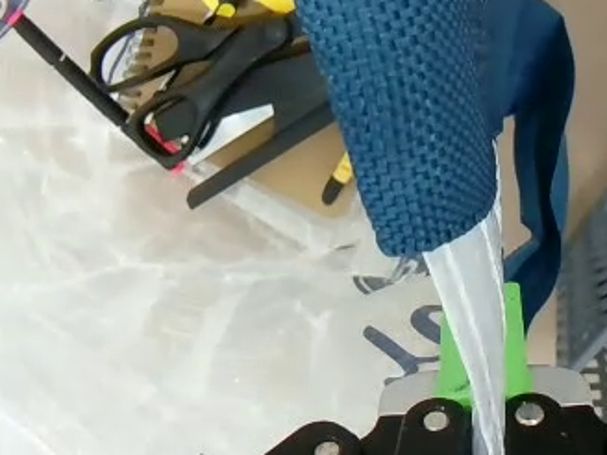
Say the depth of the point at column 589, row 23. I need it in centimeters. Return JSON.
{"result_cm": 30}
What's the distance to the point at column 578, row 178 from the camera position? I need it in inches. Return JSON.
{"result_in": 13}
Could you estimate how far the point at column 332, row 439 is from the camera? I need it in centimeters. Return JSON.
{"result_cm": 10}
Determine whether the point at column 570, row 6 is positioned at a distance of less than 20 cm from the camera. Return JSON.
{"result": false}
